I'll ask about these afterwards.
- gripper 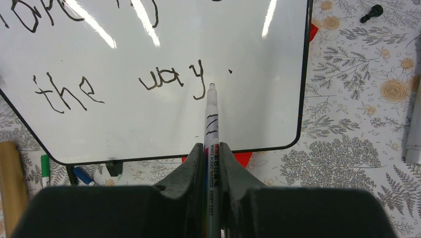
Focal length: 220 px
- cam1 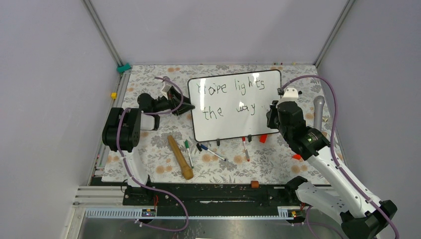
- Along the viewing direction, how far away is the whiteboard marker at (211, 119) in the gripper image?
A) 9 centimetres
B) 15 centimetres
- B
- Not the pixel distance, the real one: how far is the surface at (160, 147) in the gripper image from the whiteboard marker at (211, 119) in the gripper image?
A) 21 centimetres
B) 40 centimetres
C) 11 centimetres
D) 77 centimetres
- A
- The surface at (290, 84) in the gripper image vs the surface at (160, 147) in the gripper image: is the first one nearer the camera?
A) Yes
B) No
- A
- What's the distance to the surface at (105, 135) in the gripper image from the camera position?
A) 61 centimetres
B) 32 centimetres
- B
